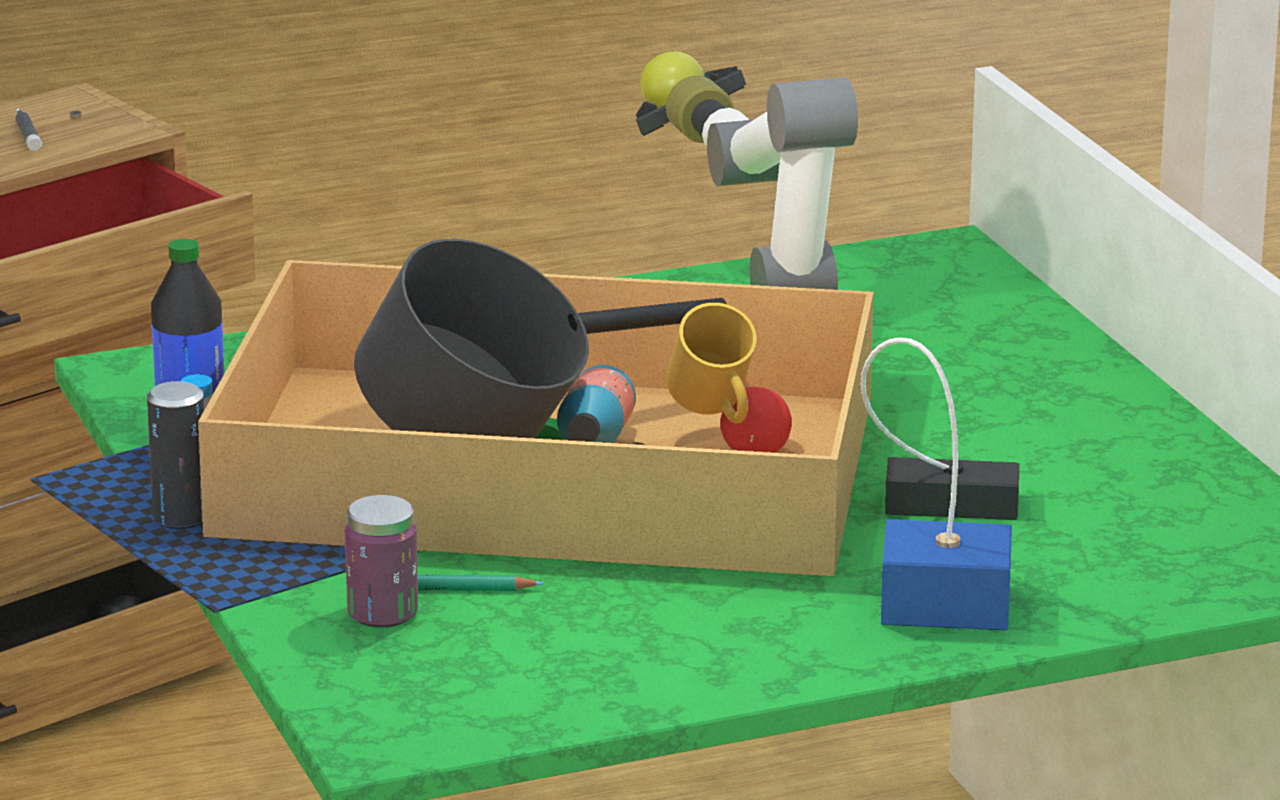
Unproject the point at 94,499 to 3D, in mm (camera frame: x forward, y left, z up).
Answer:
(4096, 526, -96)

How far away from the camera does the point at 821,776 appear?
5044 millimetres

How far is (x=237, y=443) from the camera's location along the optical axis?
3.977m

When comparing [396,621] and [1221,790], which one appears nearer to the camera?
[396,621]

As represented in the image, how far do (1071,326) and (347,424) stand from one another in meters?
0.795

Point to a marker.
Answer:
[474, 582]

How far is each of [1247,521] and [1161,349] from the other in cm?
34.3

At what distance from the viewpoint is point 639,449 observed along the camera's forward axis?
392.4cm

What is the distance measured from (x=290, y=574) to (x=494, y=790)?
3.650 feet

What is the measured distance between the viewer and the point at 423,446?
3.952 metres

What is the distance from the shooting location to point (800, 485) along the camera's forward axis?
3.917m

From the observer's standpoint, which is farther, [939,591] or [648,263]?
[648,263]

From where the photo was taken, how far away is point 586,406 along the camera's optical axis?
4090 millimetres

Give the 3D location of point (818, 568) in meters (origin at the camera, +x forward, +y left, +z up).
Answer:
(3.949, -0.166, -0.157)

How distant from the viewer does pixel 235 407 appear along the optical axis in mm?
4101

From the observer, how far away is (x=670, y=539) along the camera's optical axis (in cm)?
395.8

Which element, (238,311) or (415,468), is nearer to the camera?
(415,468)

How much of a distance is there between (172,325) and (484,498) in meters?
0.396

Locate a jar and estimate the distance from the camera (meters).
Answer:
(381, 561), 3.825 meters
